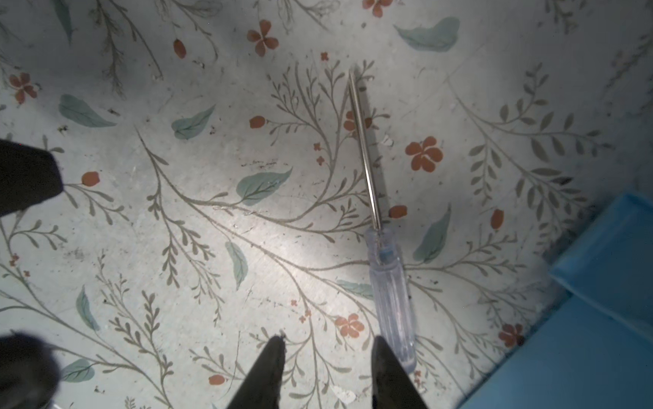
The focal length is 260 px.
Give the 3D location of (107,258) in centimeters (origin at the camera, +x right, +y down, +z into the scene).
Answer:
(-13.0, 3.0, 15.1)

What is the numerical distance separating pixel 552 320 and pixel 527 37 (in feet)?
0.420

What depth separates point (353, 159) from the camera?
0.129m

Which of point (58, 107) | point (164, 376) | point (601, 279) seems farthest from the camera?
point (164, 376)

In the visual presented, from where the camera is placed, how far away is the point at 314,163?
5.15 inches

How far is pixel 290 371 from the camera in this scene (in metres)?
0.155

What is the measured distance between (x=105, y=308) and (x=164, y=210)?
75mm

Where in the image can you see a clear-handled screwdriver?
[390, 291]

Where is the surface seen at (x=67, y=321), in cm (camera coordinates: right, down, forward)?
(-16.5, 7.0, 16.2)

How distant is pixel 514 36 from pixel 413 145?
0.198 feet

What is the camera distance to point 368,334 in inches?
5.74

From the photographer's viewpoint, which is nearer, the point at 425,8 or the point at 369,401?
the point at 425,8

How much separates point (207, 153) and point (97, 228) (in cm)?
8.1

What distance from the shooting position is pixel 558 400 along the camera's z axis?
0.106 meters

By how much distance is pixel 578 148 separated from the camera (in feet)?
0.390

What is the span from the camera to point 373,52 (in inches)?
4.69

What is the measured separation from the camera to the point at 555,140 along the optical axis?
0.119 metres

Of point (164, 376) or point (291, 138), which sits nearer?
point (291, 138)
